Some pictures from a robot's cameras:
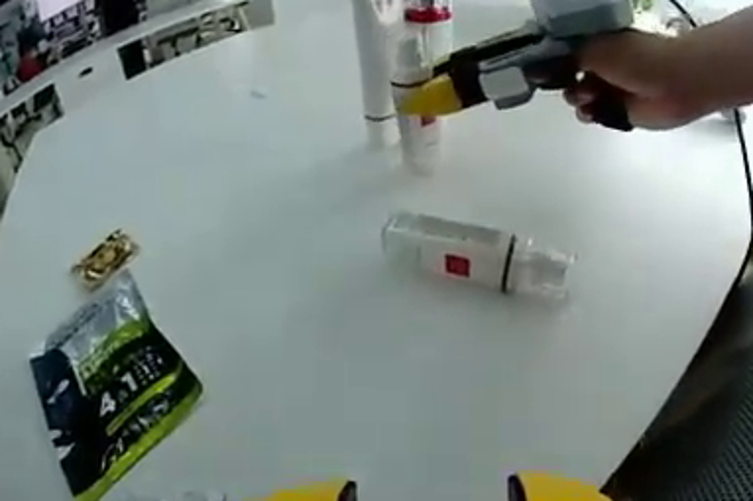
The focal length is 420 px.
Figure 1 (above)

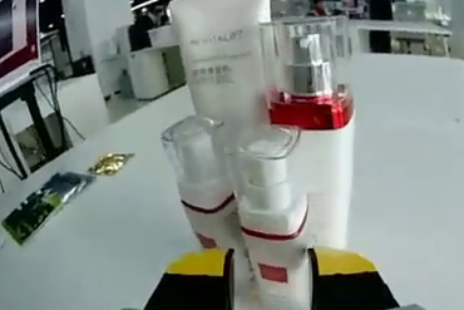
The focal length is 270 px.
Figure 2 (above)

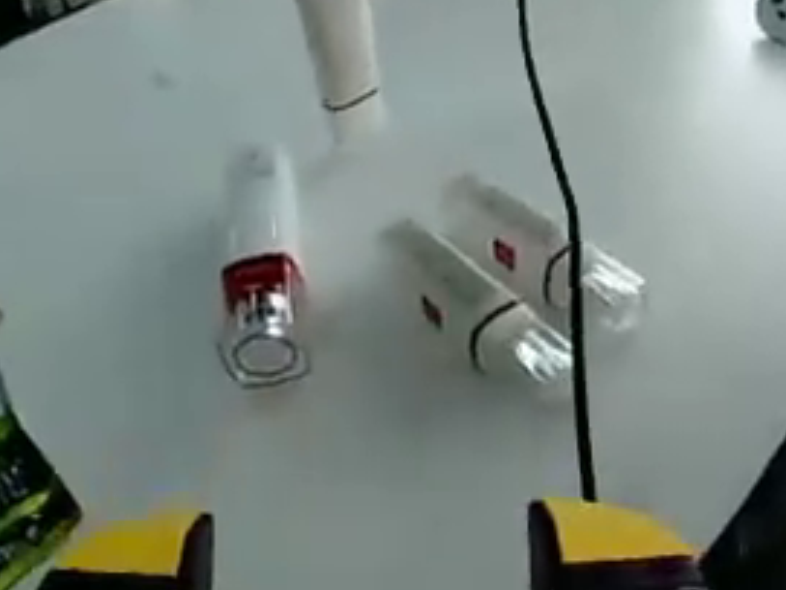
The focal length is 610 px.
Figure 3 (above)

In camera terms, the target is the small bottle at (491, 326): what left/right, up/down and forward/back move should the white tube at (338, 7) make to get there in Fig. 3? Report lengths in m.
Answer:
right 0.068 m, down 0.169 m, back 0.090 m
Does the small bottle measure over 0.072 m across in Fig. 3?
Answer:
no
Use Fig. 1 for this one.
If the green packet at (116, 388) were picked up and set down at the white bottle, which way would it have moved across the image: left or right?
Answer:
right
